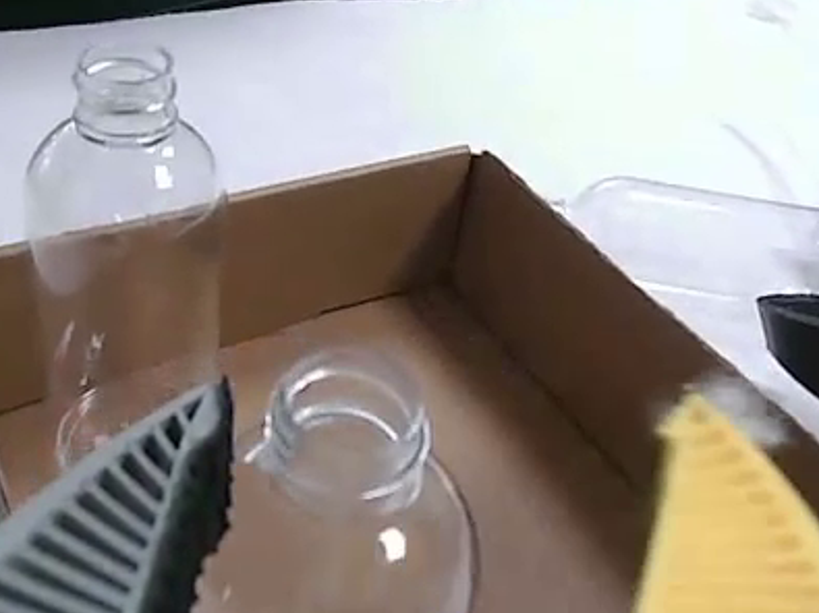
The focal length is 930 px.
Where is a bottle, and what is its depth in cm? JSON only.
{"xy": [125, 201], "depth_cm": 17.4}
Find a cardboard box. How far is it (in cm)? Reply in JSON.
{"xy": [430, 257], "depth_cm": 28.9}
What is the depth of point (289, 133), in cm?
37.3
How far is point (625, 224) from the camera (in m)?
0.346
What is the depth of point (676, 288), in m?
0.319
